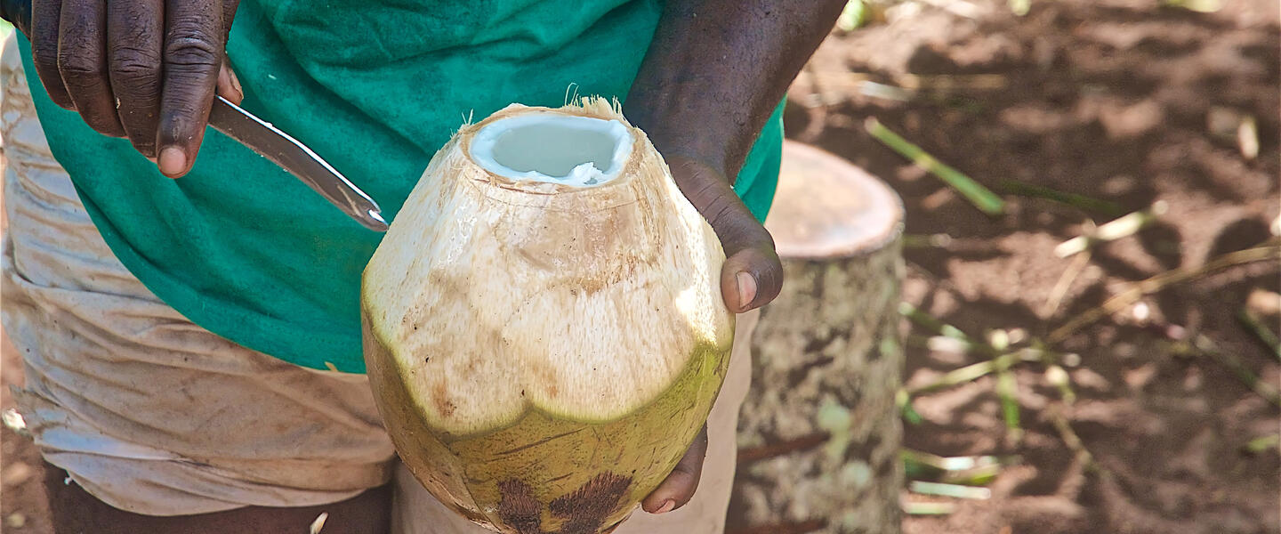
[request] In terms of distance to the camera, which is greater: the surface at (x=334, y=293) or the surface at (x=484, y=404)?
[reply] surface at (x=334, y=293)
[request] So how far away from us is the knife blade near (x=296, y=162) in this picture (meters)? Roughly is fine. Number only.
[reply] 0.84
[request] nearer the camera? the surface at (x=543, y=38) or the surface at (x=496, y=219)
[reply] surface at (x=496, y=219)
[request] Distance of the knife blade near (x=296, y=162) relative to the surface at (x=484, y=404) (meters)? Roughly is fine. Number only.
[reply] 0.14
[request] Between the surface at (x=496, y=219) and the surface at (x=543, y=38), what's the distance (meters)? Roughly is fine. Number only.
[reply] 0.16
